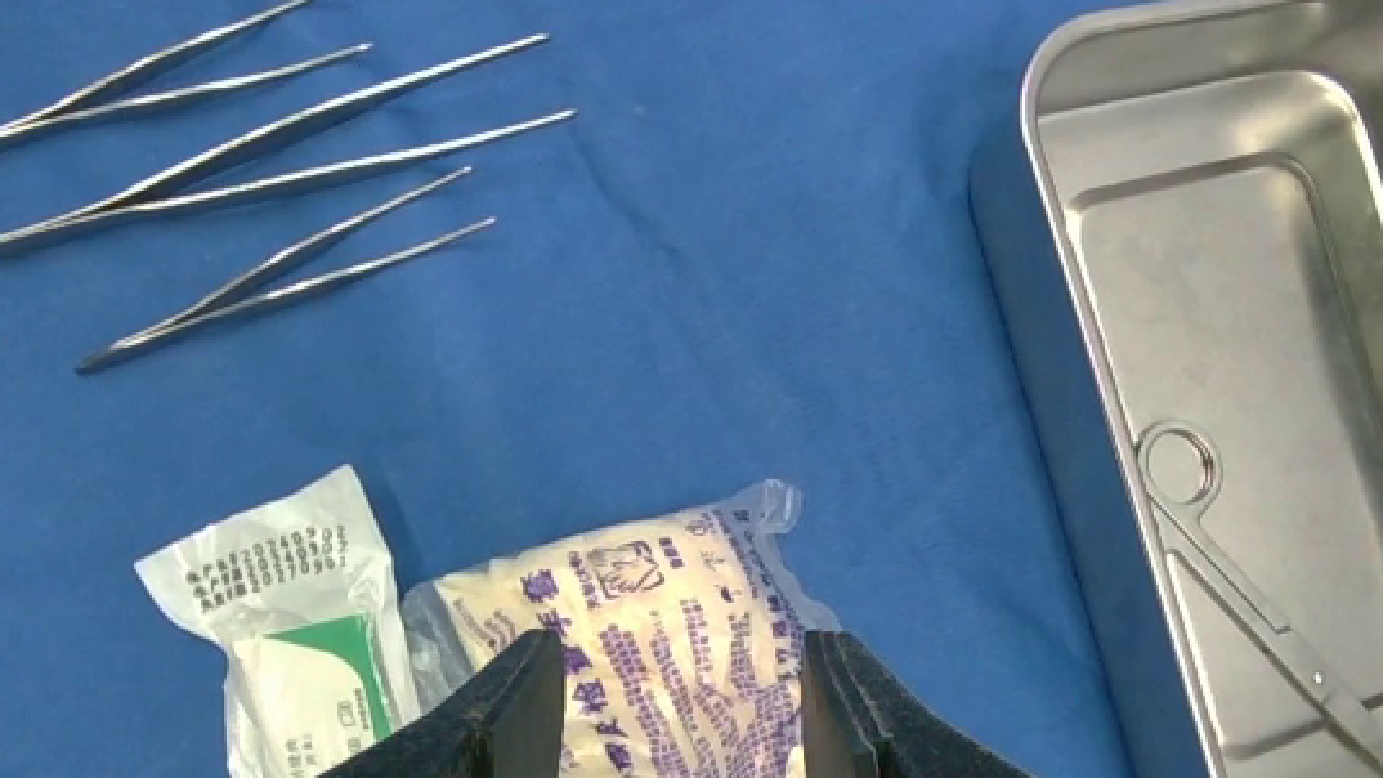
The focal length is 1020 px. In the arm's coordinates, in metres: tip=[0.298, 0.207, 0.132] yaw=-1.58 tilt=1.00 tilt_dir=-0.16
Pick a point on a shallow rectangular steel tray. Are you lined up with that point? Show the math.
Shallow rectangular steel tray: at (1258, 199)
Spot straight below the gripper: (616, 645)
Offset right in the picture: about 0.202 m
Offset up in the picture: about 0.133 m
Picture right, in the arm's axes = (cos(yaw), sin(yaw)) = (cos(-1.58), sin(-1.58)) = (-0.009, -1.000)
Picture up, in the arm's axes = (-sin(yaw), cos(yaw)) = (1.000, -0.009)
Move = offset right * picture right + offset up * picture up = 0.202 * (-0.009, -1.000) + 0.133 * (1.000, -0.009) = (0.131, -0.203) m
Goal = tip + move = (0.298, 0.207) + (0.131, -0.203) = (0.429, 0.004) m
Distance to move = sqrt(0.131^2 + (-0.203)^2) = 0.242 m
Lined up (within 0.02 m)? 0.242 >= 0.02, so no
